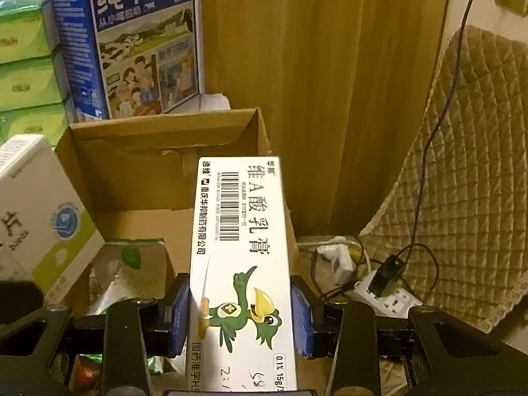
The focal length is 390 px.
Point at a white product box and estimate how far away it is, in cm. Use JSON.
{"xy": [241, 348], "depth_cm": 11.7}
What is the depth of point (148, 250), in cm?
38.8
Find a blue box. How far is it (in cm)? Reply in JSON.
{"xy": [126, 17], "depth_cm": 50.8}
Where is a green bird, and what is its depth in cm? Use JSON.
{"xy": [230, 316], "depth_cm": 12.4}
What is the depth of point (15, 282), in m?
0.14
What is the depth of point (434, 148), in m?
0.69
